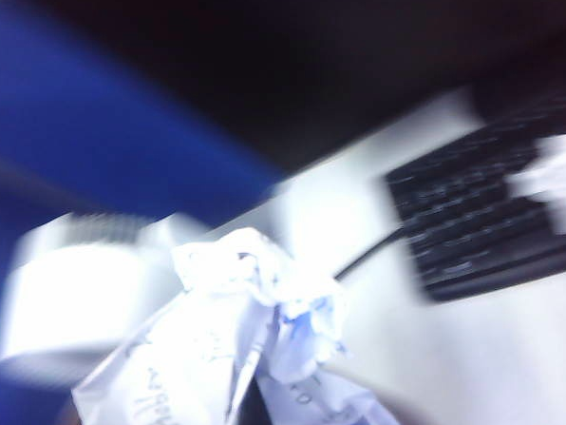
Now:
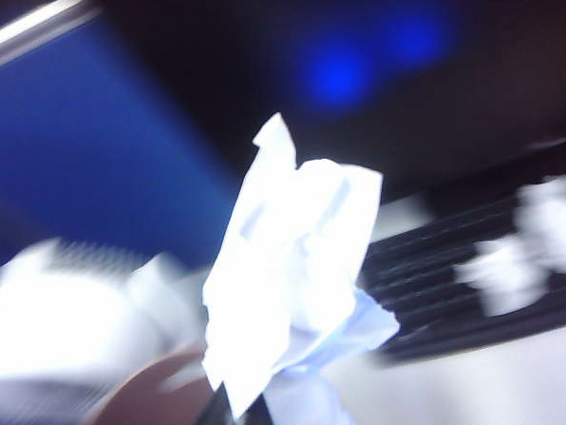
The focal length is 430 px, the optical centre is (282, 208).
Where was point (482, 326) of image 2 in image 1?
[550, 248]
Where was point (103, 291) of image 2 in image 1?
[119, 257]
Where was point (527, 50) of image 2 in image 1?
out of view
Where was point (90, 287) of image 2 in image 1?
[106, 254]
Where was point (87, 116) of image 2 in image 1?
[69, 75]
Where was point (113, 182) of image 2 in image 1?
[124, 139]
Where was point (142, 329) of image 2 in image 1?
[167, 289]
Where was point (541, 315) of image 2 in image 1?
out of view
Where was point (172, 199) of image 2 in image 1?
[189, 146]
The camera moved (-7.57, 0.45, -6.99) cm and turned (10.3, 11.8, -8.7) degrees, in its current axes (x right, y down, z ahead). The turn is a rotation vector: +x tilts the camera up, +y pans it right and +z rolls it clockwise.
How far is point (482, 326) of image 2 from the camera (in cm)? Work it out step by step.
In image 1: (550, 248)
Lens distortion: small
Without the rotation = (550, 248) rotated by (-10.3, -11.8, 8.7) degrees = (434, 352)
Shift in x = 434 - 482 = -48 px
Pixels from centre = 434 - 282 = 152 px
Depth = (focal length * move right - pixels from centre * move ahead) / shift = (430 * (-7.57) - 152 * (-6.99)) / (-48) = (-3255.1 - (-1062.48)) / (-48) = -2192.62 / (-48) = 45.7 cm
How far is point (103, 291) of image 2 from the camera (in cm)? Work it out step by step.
In image 1: (119, 257)
Lens distortion: small
Without the rotation = (119, 257) rotated by (-10.3, -11.8, 8.7) degrees = (-14, 311)
Shift in x = -14 - 103 = -117 px
Pixels from centre = -14 - 282 = -296 px
Depth = (focal length * move right - pixels from centre * move ahead) / shift = (430 * (-7.57) - (-296) * (-6.99)) / (-117) = (-3255.1 - 2069.04) / (-117) = -5324.14 / (-117) = 45.5 cm
